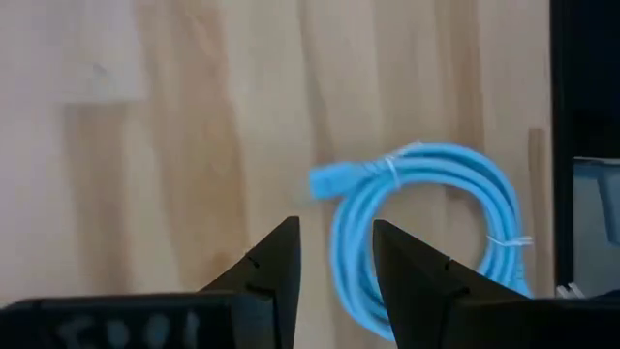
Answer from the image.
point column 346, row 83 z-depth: 201 mm
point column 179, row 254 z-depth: 178 mm
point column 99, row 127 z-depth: 160 mm
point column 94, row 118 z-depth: 159 mm
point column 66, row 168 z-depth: 157 mm
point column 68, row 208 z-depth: 159 mm
